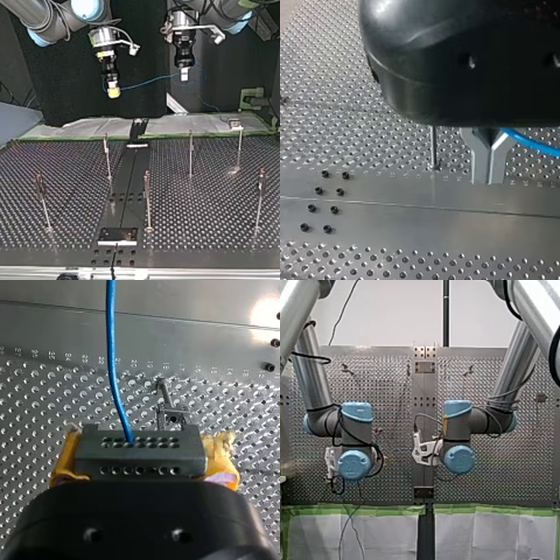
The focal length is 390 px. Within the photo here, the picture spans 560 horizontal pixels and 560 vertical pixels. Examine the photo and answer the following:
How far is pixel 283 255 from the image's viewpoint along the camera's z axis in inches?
19.80

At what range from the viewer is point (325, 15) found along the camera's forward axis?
2.983 ft

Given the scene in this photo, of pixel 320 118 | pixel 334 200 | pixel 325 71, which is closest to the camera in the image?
pixel 334 200

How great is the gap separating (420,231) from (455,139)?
0.583 feet

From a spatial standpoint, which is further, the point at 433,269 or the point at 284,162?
the point at 284,162

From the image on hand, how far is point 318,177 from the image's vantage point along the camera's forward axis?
0.587m

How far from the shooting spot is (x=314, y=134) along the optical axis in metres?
0.650

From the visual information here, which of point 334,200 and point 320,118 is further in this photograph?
point 320,118

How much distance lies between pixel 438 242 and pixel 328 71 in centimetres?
42.1

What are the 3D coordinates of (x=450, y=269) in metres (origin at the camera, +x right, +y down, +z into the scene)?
(0.037, 0.160, 0.476)

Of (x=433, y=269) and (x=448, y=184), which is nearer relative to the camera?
(x=433, y=269)

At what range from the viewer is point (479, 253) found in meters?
0.488

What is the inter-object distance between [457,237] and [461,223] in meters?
0.022

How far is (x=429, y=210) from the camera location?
537mm

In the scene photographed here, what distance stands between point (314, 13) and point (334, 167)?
1.545 ft

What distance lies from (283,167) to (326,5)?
1.611ft

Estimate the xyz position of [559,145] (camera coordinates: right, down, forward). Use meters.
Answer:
(0.226, 0.009, 0.612)

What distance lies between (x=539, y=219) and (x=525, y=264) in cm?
7.1

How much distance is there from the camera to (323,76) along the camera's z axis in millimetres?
755

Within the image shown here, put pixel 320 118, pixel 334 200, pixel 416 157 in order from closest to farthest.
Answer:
pixel 334 200 < pixel 416 157 < pixel 320 118

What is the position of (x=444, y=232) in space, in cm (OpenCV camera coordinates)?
(3.3, 12.3, 51.2)

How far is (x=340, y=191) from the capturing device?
56.6 cm

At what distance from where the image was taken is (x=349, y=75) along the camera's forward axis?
75.5 centimetres
